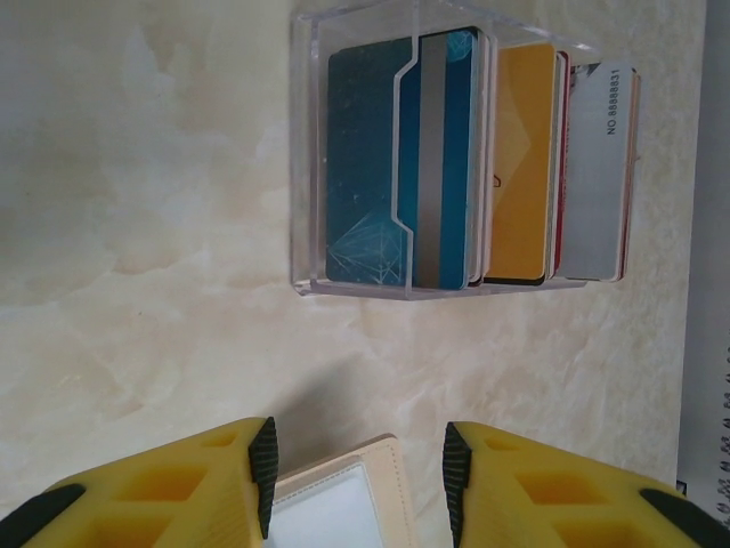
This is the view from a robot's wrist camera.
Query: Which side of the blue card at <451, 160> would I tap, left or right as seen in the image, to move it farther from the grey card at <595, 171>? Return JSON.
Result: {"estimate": "right"}
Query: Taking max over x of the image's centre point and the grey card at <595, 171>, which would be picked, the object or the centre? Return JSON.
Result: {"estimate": "the object"}
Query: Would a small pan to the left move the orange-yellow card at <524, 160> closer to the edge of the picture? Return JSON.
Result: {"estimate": "yes"}
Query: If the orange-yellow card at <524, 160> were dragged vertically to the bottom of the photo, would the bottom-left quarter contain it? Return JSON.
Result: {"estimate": "no"}
